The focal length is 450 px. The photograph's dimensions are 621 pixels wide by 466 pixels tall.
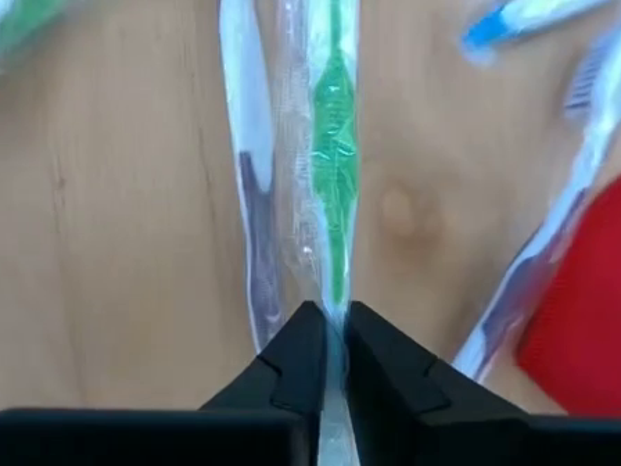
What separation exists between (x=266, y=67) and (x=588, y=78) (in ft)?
0.340

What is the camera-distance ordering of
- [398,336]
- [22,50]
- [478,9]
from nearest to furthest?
[398,336], [22,50], [478,9]

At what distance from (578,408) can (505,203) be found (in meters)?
0.071

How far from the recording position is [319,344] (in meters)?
0.081

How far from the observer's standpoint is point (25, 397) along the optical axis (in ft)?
0.425

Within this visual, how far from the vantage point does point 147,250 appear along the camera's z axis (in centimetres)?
13.3

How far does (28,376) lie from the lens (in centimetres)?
12.9

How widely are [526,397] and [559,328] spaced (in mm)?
26

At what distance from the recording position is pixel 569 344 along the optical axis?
0.147m

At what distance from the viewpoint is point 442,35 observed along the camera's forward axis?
0.145 meters

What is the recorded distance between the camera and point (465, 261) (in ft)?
0.491

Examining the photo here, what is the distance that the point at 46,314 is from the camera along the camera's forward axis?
0.425 ft

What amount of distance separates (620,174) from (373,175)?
85 millimetres

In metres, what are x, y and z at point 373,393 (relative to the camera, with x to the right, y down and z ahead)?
(0.010, 0.027, 0.075)

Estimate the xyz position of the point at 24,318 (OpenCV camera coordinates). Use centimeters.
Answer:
(-8.6, 2.5, 12.9)

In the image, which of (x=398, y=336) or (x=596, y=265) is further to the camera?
(x=596, y=265)

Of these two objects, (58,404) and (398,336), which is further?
(58,404)
